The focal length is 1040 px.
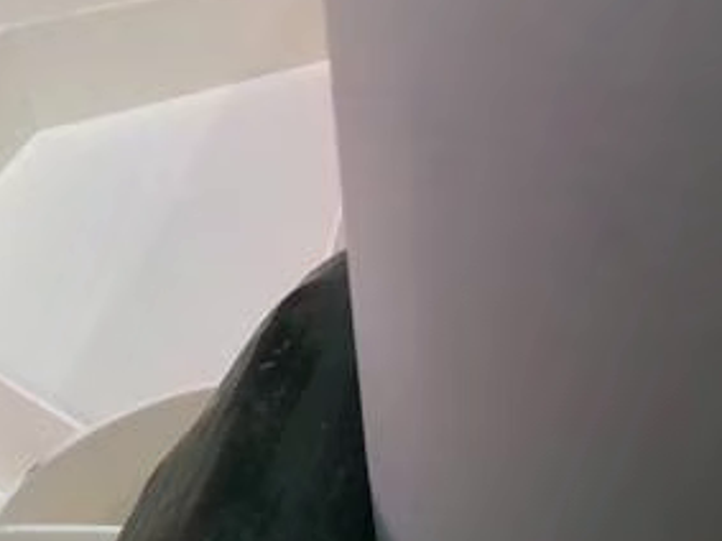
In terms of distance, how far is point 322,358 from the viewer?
0.224 ft

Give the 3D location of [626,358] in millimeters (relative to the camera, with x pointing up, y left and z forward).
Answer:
(-4, -13, 51)

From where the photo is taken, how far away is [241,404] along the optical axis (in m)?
0.07

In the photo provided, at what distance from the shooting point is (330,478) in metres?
0.06

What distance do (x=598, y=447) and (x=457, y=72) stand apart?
20mm

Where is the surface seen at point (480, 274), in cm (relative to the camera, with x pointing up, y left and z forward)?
(0.0, -0.6, 5.2)

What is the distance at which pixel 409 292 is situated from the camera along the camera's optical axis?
5.6cm

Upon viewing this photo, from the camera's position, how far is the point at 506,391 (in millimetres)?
53

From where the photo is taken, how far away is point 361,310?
62 mm

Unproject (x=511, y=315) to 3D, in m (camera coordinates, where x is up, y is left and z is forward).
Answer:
(-0.002, -0.008, 0.052)

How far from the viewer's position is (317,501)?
0.201ft

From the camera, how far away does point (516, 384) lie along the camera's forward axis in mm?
53

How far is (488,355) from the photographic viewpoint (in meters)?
0.05
